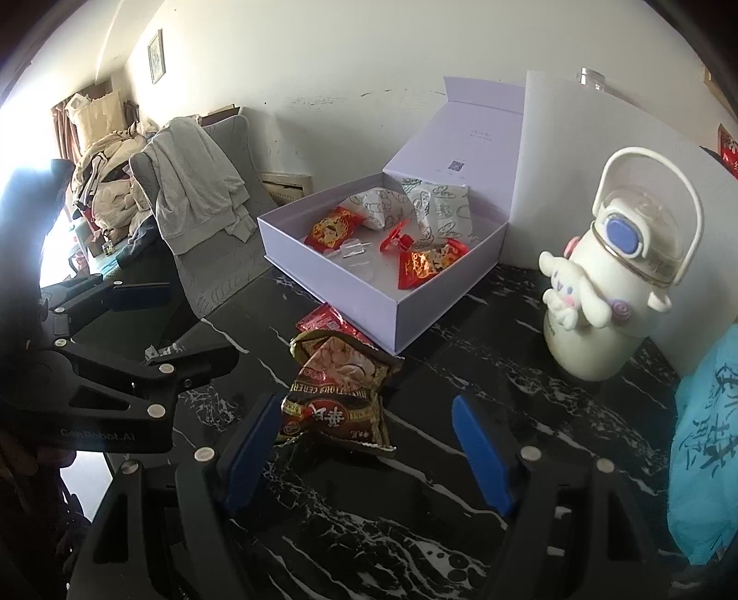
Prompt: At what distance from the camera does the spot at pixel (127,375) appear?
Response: That's 8.3 cm.

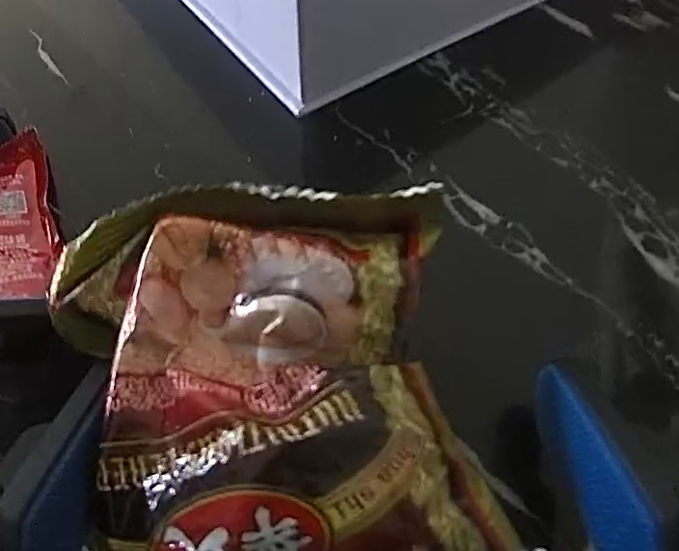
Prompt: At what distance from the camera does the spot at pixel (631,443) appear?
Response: That's 8.2 cm.

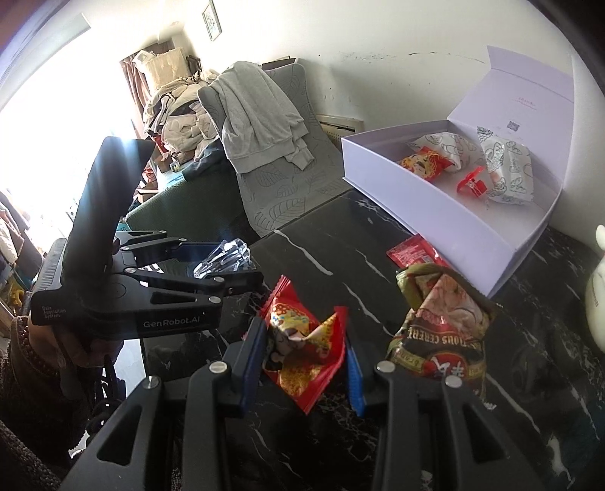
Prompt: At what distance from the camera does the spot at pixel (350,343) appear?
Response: That's 9.1 cm.

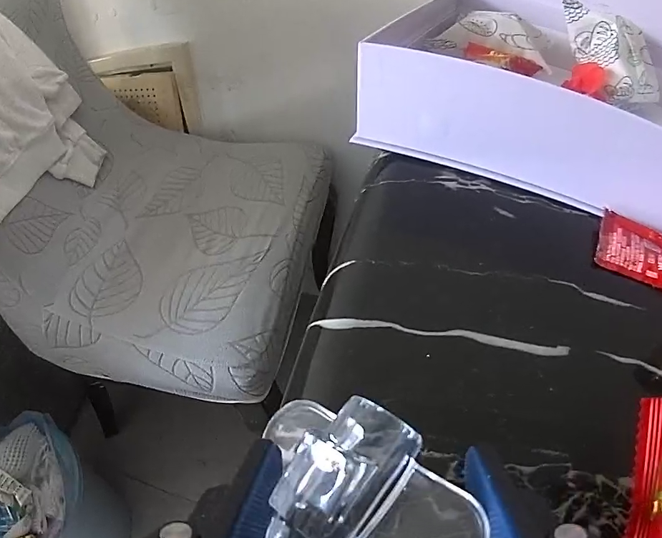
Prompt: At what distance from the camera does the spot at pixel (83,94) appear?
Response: That's 64.5 cm.

